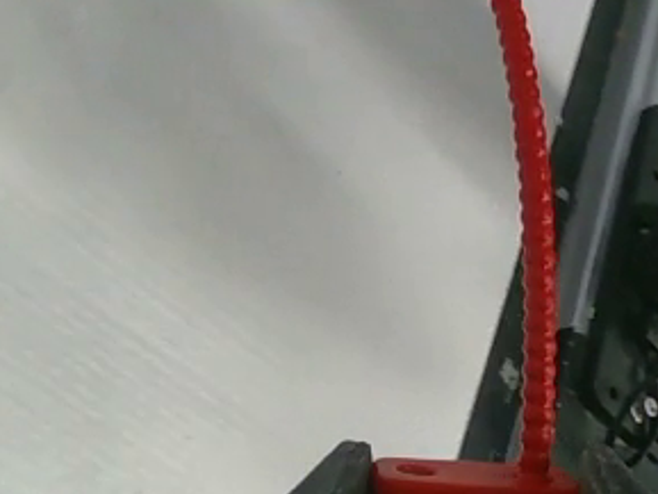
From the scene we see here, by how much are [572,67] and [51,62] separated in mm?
305

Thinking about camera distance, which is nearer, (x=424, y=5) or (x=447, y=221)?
(x=447, y=221)

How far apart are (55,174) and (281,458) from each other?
0.103 m

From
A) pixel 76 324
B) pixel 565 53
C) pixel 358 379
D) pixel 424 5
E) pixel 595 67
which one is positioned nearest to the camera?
pixel 76 324

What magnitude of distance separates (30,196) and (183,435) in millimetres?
75

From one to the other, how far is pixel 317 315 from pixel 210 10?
105mm

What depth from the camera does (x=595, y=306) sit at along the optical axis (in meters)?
0.402

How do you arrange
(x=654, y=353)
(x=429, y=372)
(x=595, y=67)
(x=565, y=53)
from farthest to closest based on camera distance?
(x=595, y=67) > (x=565, y=53) > (x=654, y=353) > (x=429, y=372)

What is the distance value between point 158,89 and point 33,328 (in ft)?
0.282

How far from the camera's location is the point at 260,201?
11.81 inches

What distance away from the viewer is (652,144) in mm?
469

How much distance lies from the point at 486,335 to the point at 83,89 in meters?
0.174

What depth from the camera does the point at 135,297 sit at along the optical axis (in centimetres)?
26.1

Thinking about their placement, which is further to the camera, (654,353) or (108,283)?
(654,353)

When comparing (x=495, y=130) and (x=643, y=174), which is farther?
(x=643, y=174)

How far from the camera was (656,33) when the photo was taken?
1.746 feet

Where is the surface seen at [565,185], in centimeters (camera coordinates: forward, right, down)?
(45.3, 12.2, -3.2)

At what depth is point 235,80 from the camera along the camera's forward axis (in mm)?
308

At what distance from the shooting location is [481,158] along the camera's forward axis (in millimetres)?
383

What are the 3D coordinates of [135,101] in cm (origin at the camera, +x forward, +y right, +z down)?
(28.1, -5.5, -4.2)

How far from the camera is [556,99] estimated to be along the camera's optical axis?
0.437 metres

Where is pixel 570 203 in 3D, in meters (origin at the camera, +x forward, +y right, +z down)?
(0.450, 0.124, -0.023)

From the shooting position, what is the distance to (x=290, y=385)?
0.286 m
